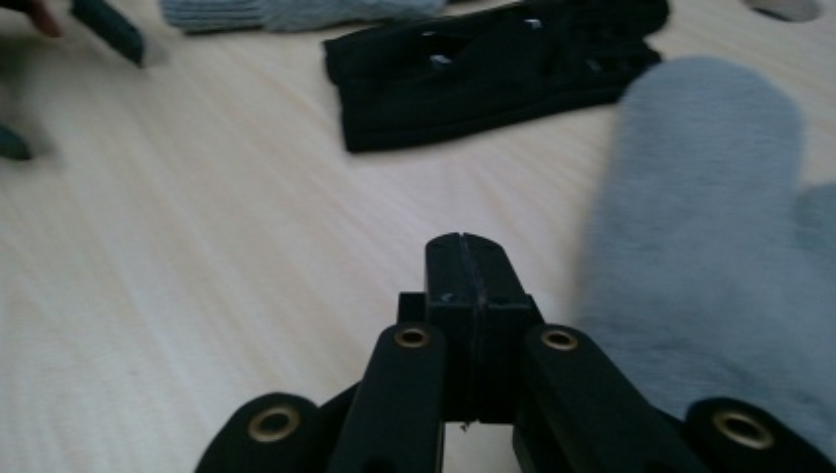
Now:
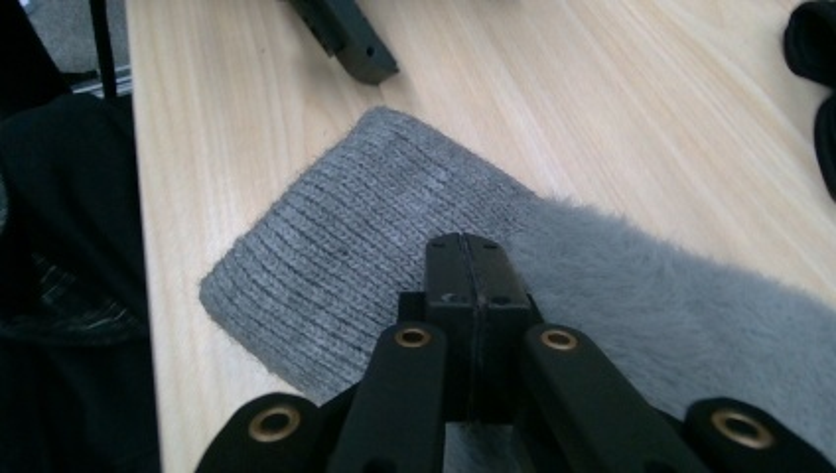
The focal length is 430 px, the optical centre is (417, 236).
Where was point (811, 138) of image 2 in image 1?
[339, 121]
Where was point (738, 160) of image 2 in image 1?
[293, 145]
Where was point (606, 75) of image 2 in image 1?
[210, 114]
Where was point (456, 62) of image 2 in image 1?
[99, 130]
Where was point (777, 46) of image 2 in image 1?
[323, 71]
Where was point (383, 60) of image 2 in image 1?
[10, 139]
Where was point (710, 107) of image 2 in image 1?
[278, 117]
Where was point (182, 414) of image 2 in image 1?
out of view
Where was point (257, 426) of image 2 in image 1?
on the gripper
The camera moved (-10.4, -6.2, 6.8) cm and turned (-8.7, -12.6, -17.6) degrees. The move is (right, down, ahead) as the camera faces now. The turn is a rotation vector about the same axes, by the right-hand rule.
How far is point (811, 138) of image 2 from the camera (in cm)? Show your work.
Same point in image 1: (339, 121)
Lens distortion: small
Without the rotation = (339, 121) rotated by (8.7, 12.6, 17.6) degrees = (482, 45)
Shift in x = 482 - 811 = -329 px
Pixels from centre = 482 - 417 = 65 px
Depth = (focal length · move right - pixels from centre · move ahead) / shift = (430 · (-10.4) - 65 · 6.8) / (-329) = (-4472 - 442) / (-329) = -4914 / (-329) = 14.9 cm
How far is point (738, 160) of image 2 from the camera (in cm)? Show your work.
Same point in image 1: (293, 145)
Lens distortion: small
Without the rotation = (293, 145) rotated by (8.7, 12.6, 17.6) degrees = (430, 59)
Shift in x = 430 - 738 = -308 px
Pixels from centre = 430 - 417 = 13 px
Depth = (focal length · move right - pixels from centre · move ahead) / shift = (430 · (-10.4) - 13 · 6.8) / (-308) = (-4472 - 88.4) / (-308) = -4560.4 / (-308) = 14.8 cm
